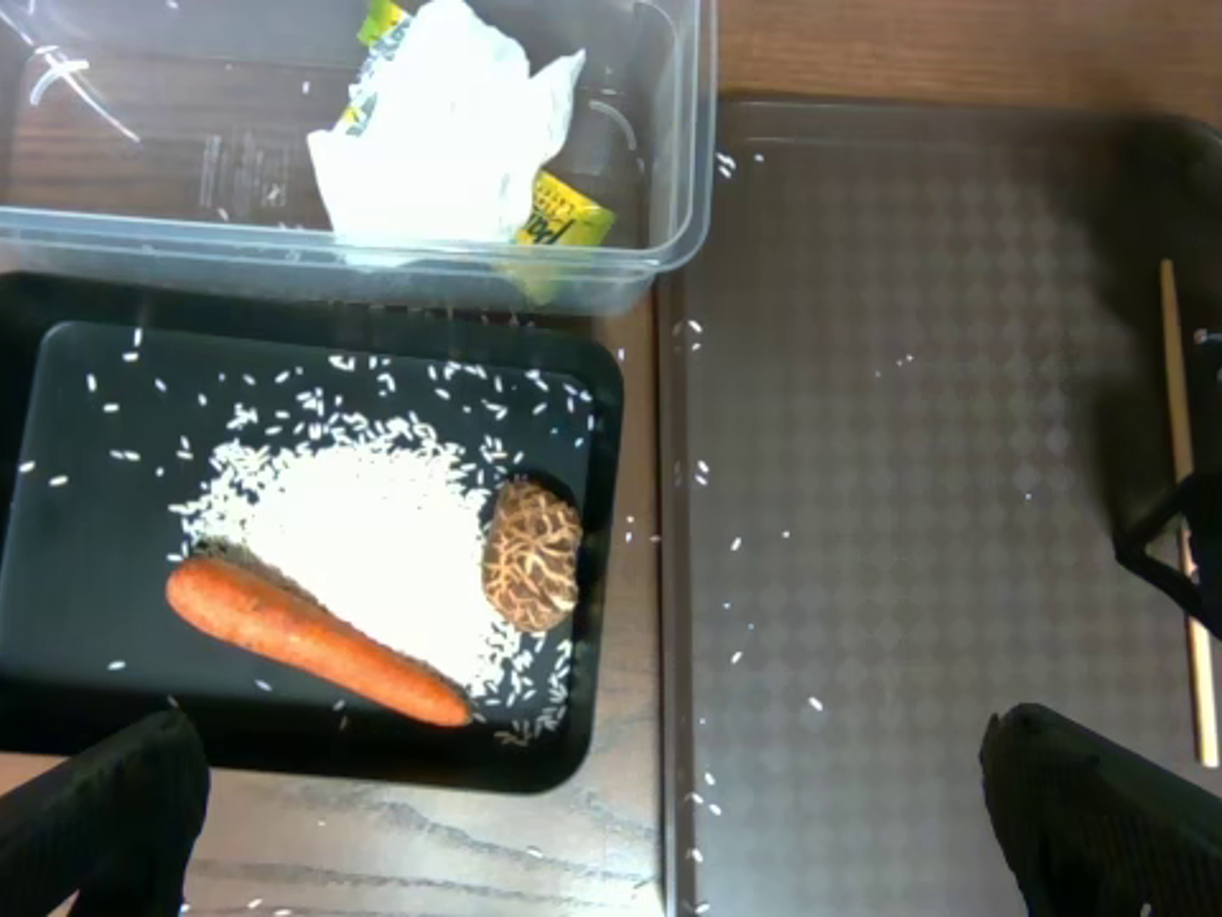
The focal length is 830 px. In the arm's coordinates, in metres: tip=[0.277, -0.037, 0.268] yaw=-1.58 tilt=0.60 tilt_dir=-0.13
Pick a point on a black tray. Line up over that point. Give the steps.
Black tray: at (39, 564)
Spot straight below the gripper: (539, 621)
Error right in the picture: about -0.216 m
Error up in the picture: about 0.020 m
Picture right, in the arm's axes = (cos(yaw), sin(yaw)) = (cos(-1.58), sin(-1.58)) = (-0.009, -1.000)
Picture up, in the arm's axes = (-sin(yaw), cos(yaw)) = (1.000, -0.009)
Move = error right * picture right + error up * picture up = -0.216 * (-0.009, -1.000) + 0.020 * (1.000, -0.009) = (0.022, 0.216) m
Target = tip + move = (0.277, -0.037) + (0.022, 0.216) = (0.299, 0.179) m
Length of the move = sqrt(0.022^2 + 0.216^2) = 0.217 m
Lined up to begin with (within 0.02 m)? 0.217 >= 0.02, so no
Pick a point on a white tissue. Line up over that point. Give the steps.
White tissue: at (423, 179)
Spot straight below the gripper: (539, 621)
Error right in the picture: about -0.053 m
Error up in the picture: about 0.181 m
Picture right, in the arm's axes = (cos(yaw), sin(yaw)) = (cos(-1.58), sin(-1.58)) = (-0.009, -1.000)
Picture up, in the arm's axes = (-sin(yaw), cos(yaw)) = (1.000, -0.009)
Move = error right * picture right + error up * picture up = -0.053 * (-0.009, -1.000) + 0.181 * (1.000, -0.009) = (0.181, 0.051) m
Target = tip + move = (0.277, -0.037) + (0.181, 0.051) = (0.458, 0.014) m
Length of the move = sqrt(0.181^2 + 0.051^2) = 0.188 m
Lined up to begin with (within 0.02 m)? 0.188 >= 0.02, so no
